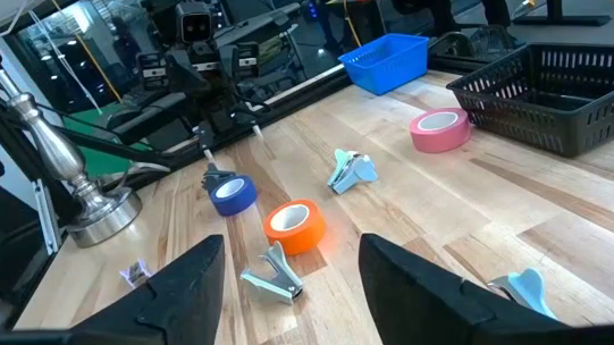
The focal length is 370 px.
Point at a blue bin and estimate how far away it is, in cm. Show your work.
Location: (387, 61)
Edge pixels: (352, 79), (427, 44)
Size in pixels = sqrt((427 - 352)^2 + (79 - 44)^2) = 83 px
True size: about 14.2 cm
Distance from the camera = focal length * true size / size in pixels = 370 * 14.2 / 83 = 63.3 cm
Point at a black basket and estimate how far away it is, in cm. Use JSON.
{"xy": [536, 109], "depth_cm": 31.6}
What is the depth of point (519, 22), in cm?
340.1
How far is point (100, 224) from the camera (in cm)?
59.8
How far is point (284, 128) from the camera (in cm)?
68.1
